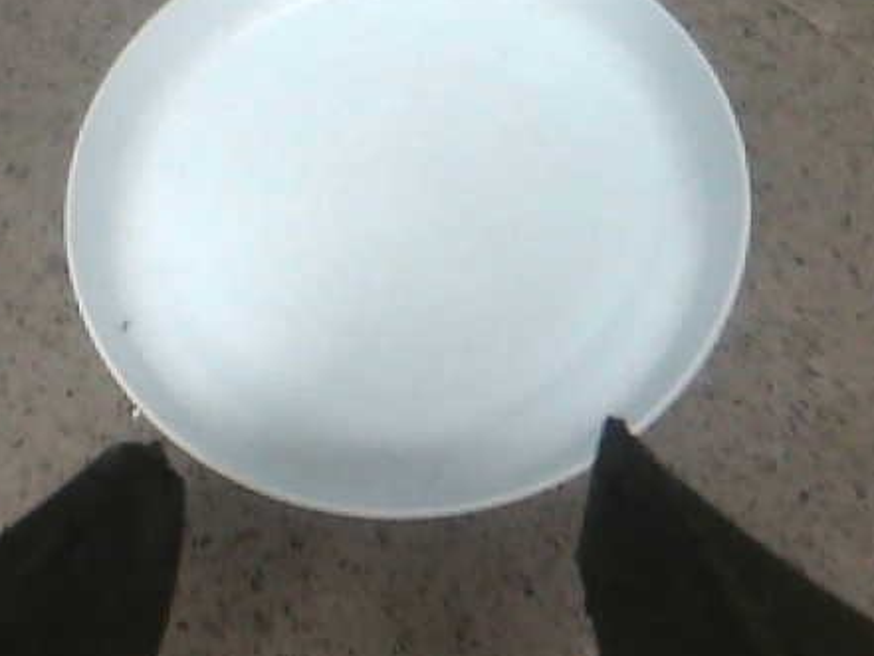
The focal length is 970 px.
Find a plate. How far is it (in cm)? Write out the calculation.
Location: (409, 183)
Edges: (68, 214), (748, 214)
Size in pixels = 748 - 68 = 680 px
True size: about 18.2 cm
Distance from the camera = focal length * true size / size in pixels = 970 * 18.2 / 680 = 26.0 cm
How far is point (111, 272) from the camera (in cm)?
26.5
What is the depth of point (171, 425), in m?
0.243
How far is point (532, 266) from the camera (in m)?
0.270
